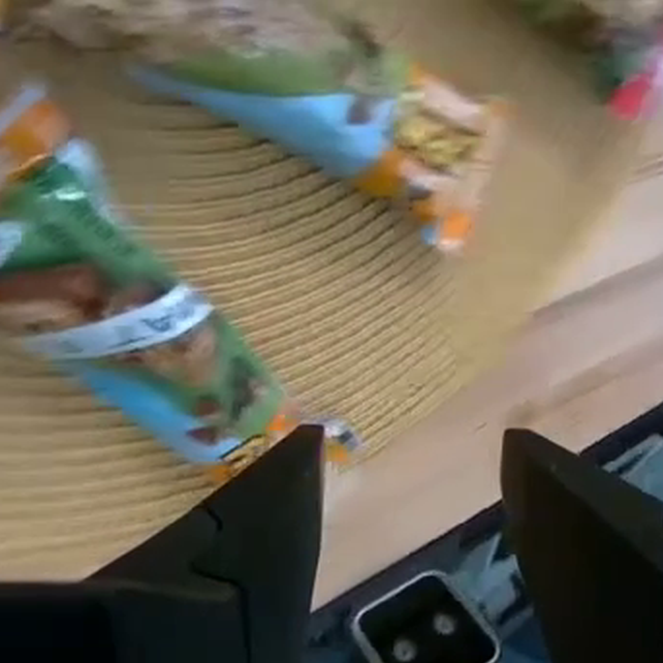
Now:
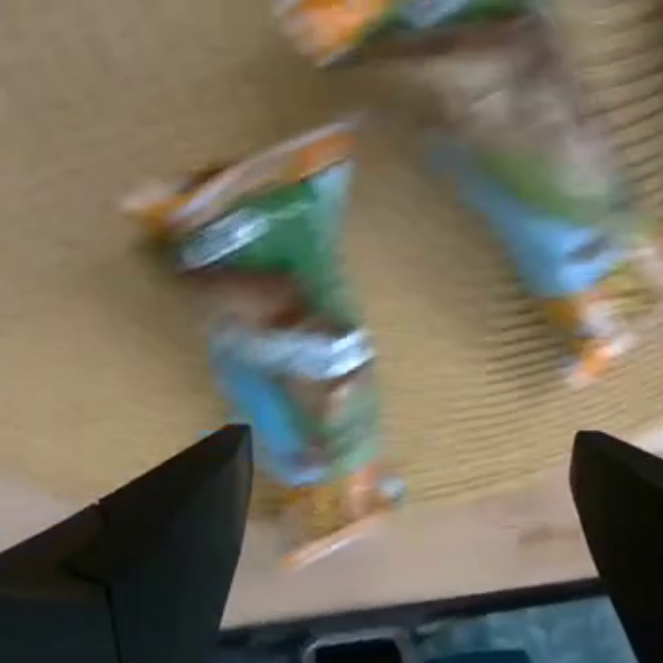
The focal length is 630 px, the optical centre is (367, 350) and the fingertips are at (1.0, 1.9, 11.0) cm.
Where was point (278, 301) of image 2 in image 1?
[80, 286]
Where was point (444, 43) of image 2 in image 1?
out of view
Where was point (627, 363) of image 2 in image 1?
[492, 204]
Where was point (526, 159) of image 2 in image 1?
[234, 48]
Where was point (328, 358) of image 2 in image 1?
[166, 322]
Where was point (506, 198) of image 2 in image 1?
[243, 92]
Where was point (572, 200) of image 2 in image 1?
[306, 66]
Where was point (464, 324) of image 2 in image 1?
[283, 234]
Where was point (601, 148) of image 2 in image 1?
[296, 10]
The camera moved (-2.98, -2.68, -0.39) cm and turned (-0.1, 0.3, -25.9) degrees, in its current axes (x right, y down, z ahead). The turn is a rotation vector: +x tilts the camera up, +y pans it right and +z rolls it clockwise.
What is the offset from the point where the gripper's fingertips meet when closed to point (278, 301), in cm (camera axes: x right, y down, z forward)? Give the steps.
Same point in image 1: (80, 286)
Lens distortion: small
With the camera's turn undone = (80, 286) rotated by (0.1, -0.3, 25.9) degrees = (133, 165)
Parallax in x = 133 − 278 = -145 px
Pixels from centre = 133 − 367 = -234 px
Depth = (focal length × move right − pixels from centre × move ahead) ÷ parallax = (630 × (-2.98) − (-234) × (-0.39)) ÷ (-145) = (-1877.4 − 91.26) ÷ (-145) = -1968.66 ÷ (-145) = 13.6 cm
Right of the camera = (x − centre x) × depth ÷ focal length = (278 − 367) × 13.6 ÷ 630 = -1.9 cm
Down from the camera = (y − centre y) × depth ÷ focal length = (301 − 350) × 13.6 ÷ 630 = -1.1 cm
Offset = (right, down, depth) − fingertips = (-1.9, -1.1, 13.6) − (1.0, 1.9, 11.0) = (-2.9, -3.0, 2.6) cm
Between the fingers? no
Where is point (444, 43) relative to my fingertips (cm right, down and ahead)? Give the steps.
Same point in image 1: out of view, so can't triangulate
Depth ≈ 11.1 cm
Right of the camera = (x − centre x) × depth ÷ focal length = (444 − 367) × 11.1 ÷ 630 = 1.4 cm
Down from the camera = (y − centre y) × depth ÷ focal length = (43 − 350) × 11.1 ÷ 630 = -5.4 cm
Offset = (right, down, depth) − fingertips = (1.4, -5.4, 11.1) − (1.0, 1.9, 11.0) = (0.4, -7.3, 0.1) cm
Between the fingers? no
